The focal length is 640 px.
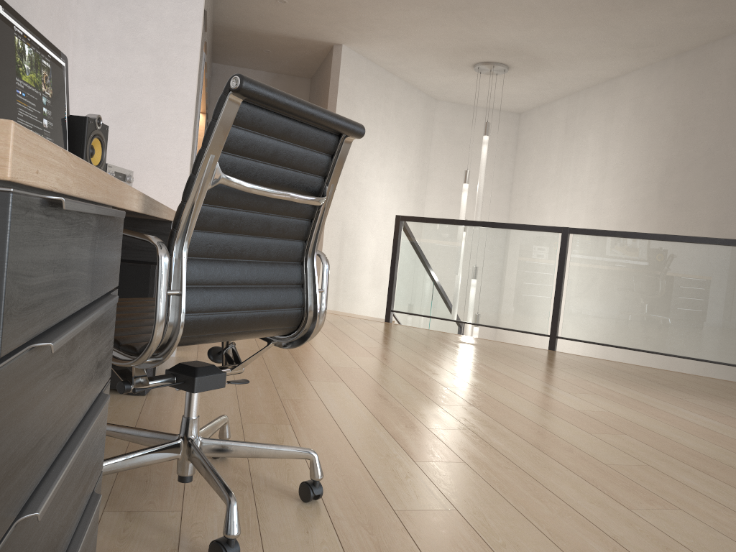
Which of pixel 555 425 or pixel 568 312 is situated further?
pixel 568 312

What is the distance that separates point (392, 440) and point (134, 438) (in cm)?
96

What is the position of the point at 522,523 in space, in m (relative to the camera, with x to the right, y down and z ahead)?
(0.41, 0.65, 1.69)

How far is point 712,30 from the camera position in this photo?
514 cm

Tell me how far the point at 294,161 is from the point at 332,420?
129cm

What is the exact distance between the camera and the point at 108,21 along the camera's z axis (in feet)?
10.5

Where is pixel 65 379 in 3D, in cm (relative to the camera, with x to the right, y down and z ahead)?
(-33, 11, 70)

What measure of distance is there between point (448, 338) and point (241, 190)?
407cm

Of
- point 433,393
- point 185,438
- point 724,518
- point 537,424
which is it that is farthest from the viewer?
point 433,393

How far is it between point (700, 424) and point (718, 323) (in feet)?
5.95

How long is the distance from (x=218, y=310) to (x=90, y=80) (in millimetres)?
2341

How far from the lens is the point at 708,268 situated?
15.1ft

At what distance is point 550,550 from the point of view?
5.06ft

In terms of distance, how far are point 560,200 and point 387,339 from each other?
3.68 m

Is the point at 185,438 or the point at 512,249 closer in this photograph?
the point at 185,438

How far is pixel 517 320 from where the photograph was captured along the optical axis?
17.5 ft

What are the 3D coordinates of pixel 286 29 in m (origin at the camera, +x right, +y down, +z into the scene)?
(-0.79, -2.39, 6.18)

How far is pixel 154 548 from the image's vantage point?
1.36m

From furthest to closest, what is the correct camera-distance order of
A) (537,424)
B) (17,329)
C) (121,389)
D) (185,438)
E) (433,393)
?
1. (433,393)
2. (537,424)
3. (185,438)
4. (121,389)
5. (17,329)

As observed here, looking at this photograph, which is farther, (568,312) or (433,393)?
(568,312)

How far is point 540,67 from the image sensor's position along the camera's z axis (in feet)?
21.6

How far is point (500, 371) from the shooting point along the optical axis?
3931mm

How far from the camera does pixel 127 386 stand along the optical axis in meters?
1.42
